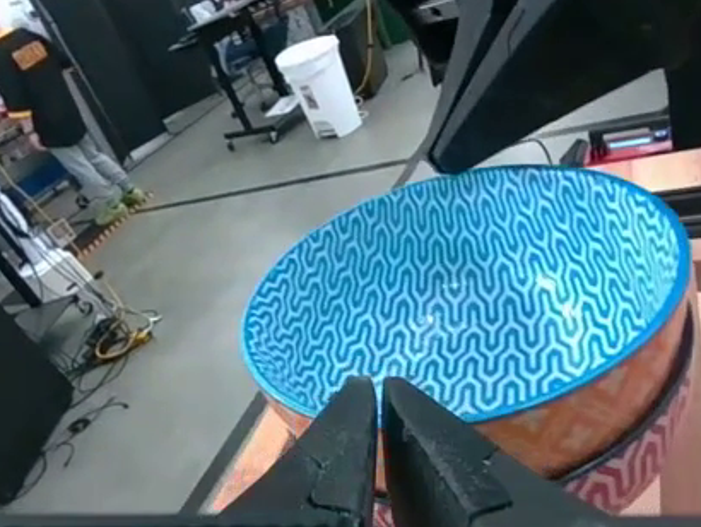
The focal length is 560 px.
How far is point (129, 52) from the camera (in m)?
4.998
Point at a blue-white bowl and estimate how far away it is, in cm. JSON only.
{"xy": [491, 283], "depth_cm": 18.6}
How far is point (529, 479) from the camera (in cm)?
6.5
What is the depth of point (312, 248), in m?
0.198
